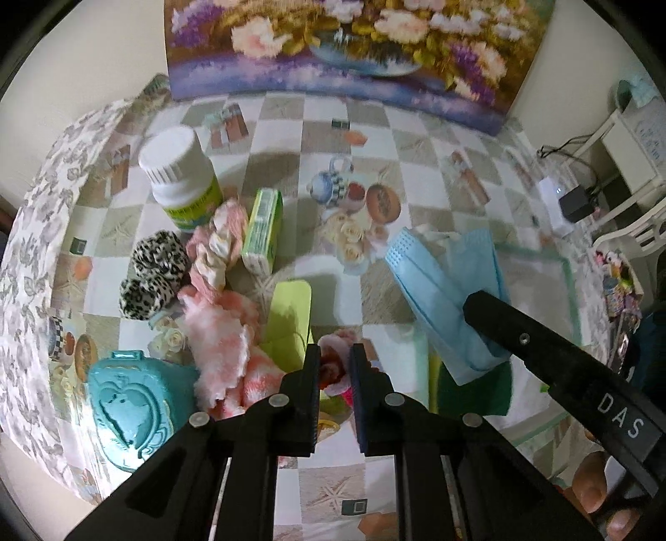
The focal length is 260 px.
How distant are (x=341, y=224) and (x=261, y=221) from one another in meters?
0.092

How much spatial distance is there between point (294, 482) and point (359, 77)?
518 mm

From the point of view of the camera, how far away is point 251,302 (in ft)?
0.713

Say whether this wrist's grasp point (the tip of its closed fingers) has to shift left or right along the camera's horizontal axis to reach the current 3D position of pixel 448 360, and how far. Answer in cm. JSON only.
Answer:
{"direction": "right", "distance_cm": 6.4}

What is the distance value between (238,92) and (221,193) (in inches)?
9.30

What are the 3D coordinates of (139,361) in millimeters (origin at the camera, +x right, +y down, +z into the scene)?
(-119, 46, 120)

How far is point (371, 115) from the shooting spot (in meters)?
0.314

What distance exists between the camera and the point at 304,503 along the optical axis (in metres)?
0.173

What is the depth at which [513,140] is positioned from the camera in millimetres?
379

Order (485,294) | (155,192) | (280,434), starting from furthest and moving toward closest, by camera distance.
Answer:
(155,192)
(485,294)
(280,434)

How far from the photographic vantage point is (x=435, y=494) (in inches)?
1.60

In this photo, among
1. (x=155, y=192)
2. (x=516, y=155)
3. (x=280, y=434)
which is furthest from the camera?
(x=516, y=155)

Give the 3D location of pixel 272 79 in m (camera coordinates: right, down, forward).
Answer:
(-0.092, -0.316, 0.289)

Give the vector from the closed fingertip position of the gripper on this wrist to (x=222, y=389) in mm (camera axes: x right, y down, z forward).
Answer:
(-69, 30, 10)

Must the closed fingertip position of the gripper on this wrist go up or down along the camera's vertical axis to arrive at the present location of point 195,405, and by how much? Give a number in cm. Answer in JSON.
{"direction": "down", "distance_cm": 4.4}

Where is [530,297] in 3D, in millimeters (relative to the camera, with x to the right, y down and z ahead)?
(267, 16, 268)

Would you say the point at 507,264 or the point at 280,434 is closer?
the point at 280,434

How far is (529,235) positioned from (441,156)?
0.605ft

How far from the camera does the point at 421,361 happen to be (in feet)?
0.753

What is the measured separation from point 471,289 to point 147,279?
0.764 ft

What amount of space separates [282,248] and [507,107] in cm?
47.8

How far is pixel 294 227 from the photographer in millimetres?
250

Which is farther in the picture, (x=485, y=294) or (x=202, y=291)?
(x=202, y=291)

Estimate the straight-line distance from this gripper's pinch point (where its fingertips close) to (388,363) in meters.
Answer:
0.115

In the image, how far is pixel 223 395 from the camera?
0.458ft

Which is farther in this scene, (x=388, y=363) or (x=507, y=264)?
(x=507, y=264)

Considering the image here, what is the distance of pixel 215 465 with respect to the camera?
5.7 centimetres
